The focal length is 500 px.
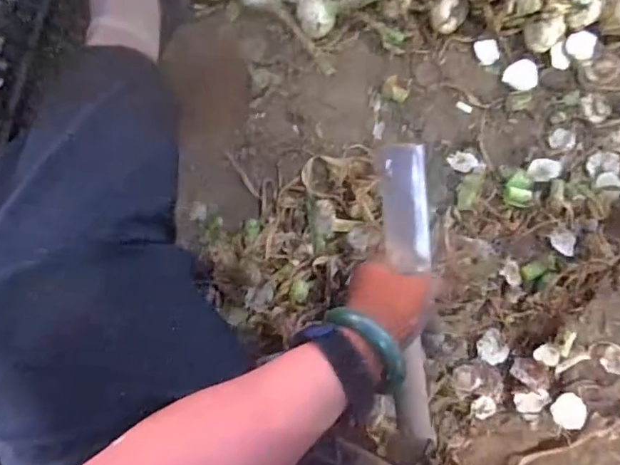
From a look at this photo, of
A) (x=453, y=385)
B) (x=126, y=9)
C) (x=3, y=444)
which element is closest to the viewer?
(x=3, y=444)

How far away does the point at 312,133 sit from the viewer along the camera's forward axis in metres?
0.574

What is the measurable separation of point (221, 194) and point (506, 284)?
0.338 m

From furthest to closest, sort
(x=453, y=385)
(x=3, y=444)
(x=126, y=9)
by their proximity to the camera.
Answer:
(x=453, y=385) → (x=126, y=9) → (x=3, y=444)

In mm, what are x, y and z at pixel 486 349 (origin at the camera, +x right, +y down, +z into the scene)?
(199, 133, 560)

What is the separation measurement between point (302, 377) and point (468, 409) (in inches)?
11.79

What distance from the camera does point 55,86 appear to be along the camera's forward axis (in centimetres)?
57.1

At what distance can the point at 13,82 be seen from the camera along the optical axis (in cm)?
51.7

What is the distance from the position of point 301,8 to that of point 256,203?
0.223m

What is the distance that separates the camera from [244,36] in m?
0.585

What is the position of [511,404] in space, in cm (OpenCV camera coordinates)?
(22.7, 19.4, 55.9)

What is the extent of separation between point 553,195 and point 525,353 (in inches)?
7.12

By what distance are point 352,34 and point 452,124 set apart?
0.521ft

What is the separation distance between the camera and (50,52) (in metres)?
0.549

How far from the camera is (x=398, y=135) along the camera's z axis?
0.580 meters

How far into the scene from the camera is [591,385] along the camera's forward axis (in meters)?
0.562

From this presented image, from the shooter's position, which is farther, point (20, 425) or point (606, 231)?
point (606, 231)

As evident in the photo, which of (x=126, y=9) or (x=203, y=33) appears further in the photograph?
(x=203, y=33)

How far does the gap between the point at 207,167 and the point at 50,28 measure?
0.216 metres

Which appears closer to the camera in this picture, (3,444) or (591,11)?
(3,444)

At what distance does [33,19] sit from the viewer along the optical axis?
0.514m

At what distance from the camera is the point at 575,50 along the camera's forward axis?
0.553 m

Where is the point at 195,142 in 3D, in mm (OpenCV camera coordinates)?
(-131, -103, 578)
